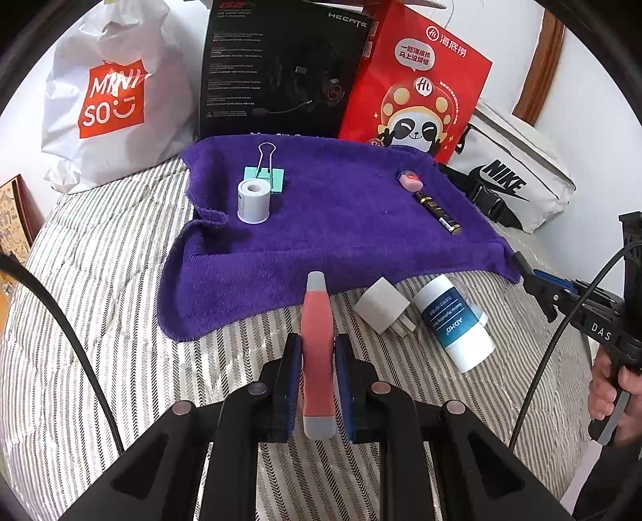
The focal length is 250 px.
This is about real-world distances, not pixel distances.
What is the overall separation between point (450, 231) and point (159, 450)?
0.328m

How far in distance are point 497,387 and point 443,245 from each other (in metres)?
0.140

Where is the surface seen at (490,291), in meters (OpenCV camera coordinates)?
(0.201, 0.016, 0.233)

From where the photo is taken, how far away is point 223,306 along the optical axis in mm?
149

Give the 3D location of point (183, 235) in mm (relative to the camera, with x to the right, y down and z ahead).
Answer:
(-84, -27, 137)

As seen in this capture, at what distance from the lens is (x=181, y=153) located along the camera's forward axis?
0.228 m

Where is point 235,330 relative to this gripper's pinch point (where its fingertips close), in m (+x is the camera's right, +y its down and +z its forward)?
(-0.053, -0.001, 0.023)

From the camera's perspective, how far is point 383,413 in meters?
0.066

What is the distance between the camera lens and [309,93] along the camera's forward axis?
26.8 centimetres

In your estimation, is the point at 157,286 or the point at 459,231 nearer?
the point at 157,286

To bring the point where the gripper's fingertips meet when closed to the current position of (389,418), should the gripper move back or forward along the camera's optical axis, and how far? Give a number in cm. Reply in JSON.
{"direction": "back", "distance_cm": 7.0}

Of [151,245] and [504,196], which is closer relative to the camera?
[151,245]

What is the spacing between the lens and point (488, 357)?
17.8 centimetres

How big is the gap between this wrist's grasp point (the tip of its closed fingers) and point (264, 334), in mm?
44

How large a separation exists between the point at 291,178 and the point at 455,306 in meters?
0.218

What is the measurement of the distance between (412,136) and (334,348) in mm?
374

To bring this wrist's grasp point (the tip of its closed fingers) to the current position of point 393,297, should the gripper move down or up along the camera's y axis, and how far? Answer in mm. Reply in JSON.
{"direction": "up", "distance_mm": 21}

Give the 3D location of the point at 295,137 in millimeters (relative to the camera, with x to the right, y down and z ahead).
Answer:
(-27, -180, 276)

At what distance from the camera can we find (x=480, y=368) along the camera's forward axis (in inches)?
6.66

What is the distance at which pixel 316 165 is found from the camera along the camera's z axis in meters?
0.296

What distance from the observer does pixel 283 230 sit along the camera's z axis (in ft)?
0.699

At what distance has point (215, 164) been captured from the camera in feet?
0.733

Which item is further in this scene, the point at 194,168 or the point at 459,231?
the point at 459,231

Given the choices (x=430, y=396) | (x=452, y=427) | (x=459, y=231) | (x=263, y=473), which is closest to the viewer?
(x=452, y=427)

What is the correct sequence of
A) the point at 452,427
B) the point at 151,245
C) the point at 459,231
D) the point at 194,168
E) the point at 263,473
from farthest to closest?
the point at 459,231
the point at 194,168
the point at 151,245
the point at 263,473
the point at 452,427

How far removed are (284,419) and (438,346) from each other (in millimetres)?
157

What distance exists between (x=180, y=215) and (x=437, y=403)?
0.275 m
